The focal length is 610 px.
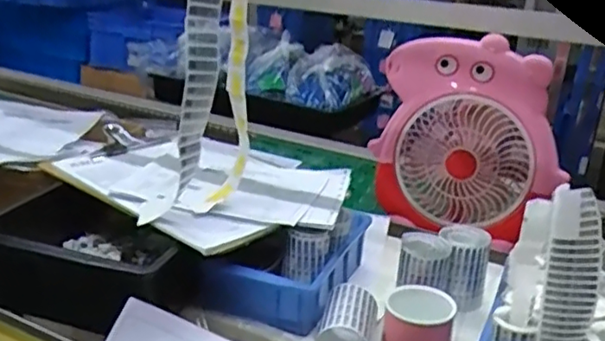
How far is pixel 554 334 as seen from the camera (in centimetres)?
46.5

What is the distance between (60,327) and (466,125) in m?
0.554

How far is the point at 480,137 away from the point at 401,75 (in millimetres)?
136

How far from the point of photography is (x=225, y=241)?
1.838ft

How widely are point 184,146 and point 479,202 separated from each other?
1.514 ft

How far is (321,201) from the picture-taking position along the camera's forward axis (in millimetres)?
652

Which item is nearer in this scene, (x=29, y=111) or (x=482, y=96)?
(x=482, y=96)

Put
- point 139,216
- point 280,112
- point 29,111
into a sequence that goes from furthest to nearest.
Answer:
point 280,112
point 29,111
point 139,216

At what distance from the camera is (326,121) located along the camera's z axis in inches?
56.61

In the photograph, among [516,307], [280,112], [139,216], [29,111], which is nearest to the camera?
[516,307]

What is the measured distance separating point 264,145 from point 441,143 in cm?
52.4

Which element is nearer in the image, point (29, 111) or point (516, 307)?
point (516, 307)

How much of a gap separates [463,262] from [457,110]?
0.868 feet

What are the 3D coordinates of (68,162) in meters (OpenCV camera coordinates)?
(-0.273, -0.010, 0.713)

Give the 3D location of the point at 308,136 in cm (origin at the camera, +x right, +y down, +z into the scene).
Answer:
(1.5, -8.1, 144.3)

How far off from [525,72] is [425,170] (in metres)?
0.188

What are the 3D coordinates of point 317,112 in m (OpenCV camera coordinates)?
(0.034, -0.133, 1.391)

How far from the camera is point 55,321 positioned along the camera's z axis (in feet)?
2.036

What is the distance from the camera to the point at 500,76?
0.792 meters

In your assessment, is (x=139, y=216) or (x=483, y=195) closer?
(x=139, y=216)

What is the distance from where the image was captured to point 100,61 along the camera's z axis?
2229 mm

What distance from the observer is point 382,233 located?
80.2 cm

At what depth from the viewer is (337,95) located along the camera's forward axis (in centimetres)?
139.4
